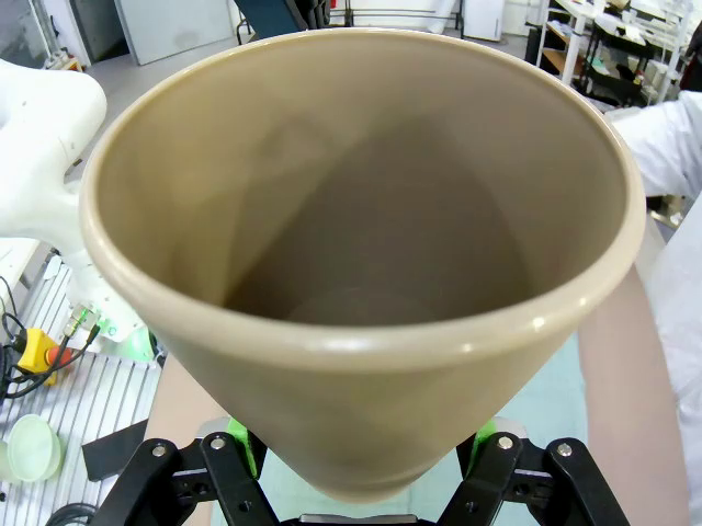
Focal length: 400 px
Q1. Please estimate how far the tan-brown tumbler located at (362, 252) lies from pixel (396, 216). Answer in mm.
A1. Approximately 20 mm

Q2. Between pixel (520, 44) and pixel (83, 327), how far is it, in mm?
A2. Approximately 3725 mm

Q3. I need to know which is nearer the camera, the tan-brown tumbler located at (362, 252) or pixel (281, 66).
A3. Pixel (281, 66)

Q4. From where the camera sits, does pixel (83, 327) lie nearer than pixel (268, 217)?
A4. No

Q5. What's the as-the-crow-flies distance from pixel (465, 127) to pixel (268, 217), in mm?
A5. Approximately 66 mm

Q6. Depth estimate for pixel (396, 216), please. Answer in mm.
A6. Approximately 130 mm

